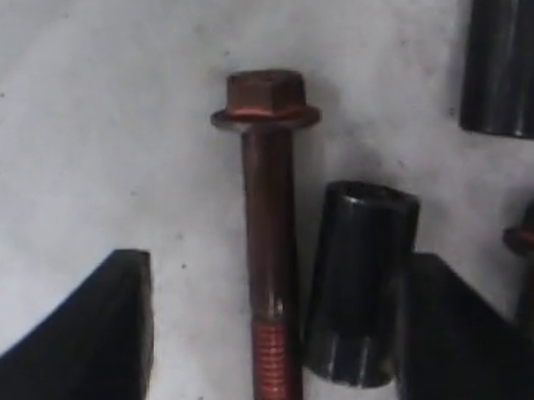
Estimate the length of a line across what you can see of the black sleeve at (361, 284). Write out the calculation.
Actual span ≈ 1.6 cm
Opposite edges: (312, 278), (400, 290)
Apparent span = sqrt((400 - 312)^2 + (290 - 278)^2) = 89 px
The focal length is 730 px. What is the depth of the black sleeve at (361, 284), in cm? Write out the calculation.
Depth = focal length * actual span / apparent span = 730 * 1.6 / 89 = 13.1 cm
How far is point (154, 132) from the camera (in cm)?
14.5
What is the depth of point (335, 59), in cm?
14.4
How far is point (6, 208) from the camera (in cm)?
14.7
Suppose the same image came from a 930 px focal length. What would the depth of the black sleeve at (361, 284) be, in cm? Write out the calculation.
Depth = focal length * actual span / apparent span = 930 * 1.6 / 89 = 16.7 cm
